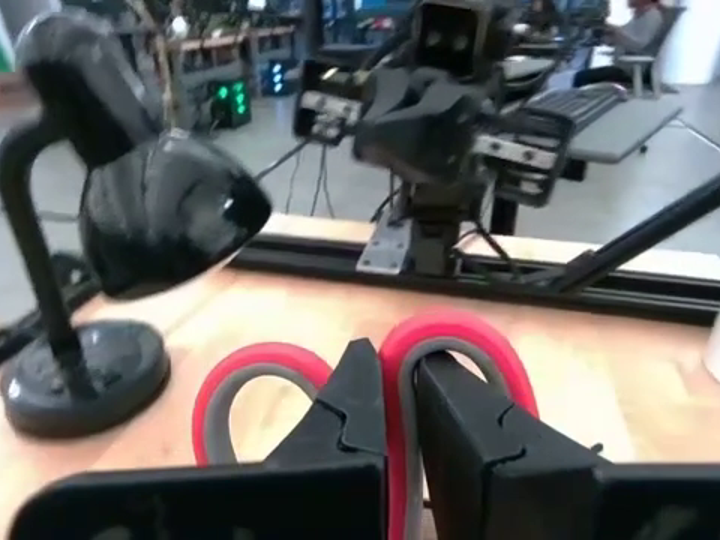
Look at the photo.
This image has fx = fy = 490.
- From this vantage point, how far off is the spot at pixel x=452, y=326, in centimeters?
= 9.8
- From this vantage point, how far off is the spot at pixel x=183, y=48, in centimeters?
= 442.6
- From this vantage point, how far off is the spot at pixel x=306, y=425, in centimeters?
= 6.8
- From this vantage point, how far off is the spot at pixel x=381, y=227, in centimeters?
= 64.4
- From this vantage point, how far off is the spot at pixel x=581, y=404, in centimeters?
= 39.6
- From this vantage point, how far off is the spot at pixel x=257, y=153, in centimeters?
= 387.6
